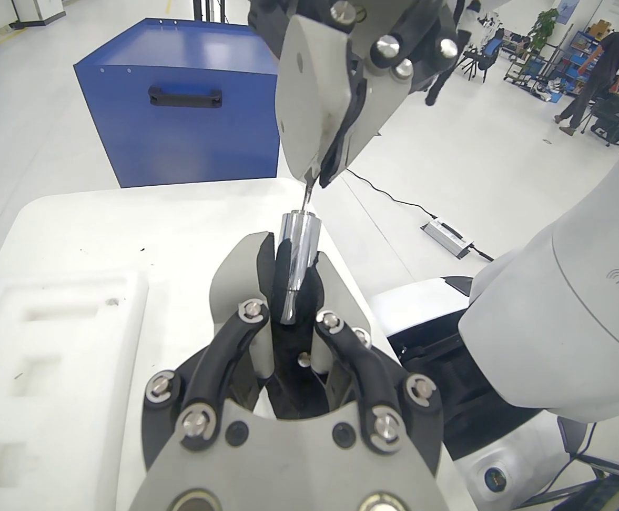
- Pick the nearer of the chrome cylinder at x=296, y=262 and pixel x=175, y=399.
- Pixel x=175, y=399, by the look of it.
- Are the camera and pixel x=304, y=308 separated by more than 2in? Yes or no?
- yes
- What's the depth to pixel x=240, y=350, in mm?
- It's roughly 78mm from the lens.
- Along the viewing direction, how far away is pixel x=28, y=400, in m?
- 0.229m.
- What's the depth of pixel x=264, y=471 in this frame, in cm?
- Depth: 5.0cm.
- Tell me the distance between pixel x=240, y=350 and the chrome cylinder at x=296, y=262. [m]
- Approximately 0.050m.
